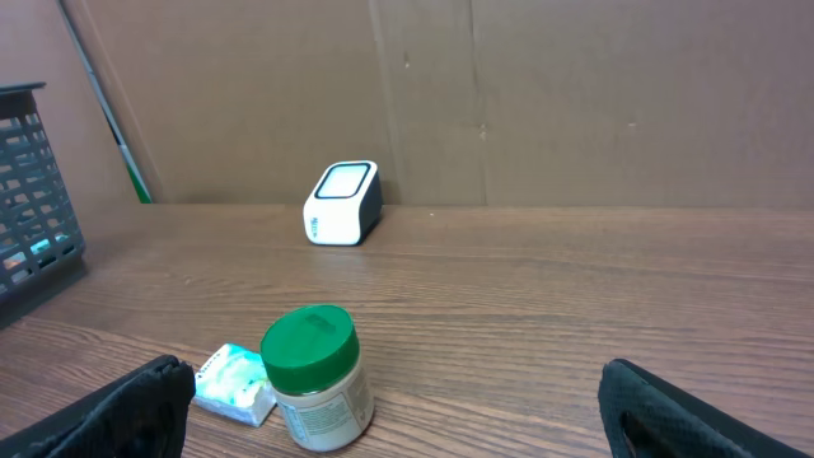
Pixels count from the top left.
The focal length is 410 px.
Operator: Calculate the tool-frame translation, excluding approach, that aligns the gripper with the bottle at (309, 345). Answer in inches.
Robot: Move 2.5 inches left and 4.5 inches down.
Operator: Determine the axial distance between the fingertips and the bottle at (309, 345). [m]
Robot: That'd be 0.144 metres.
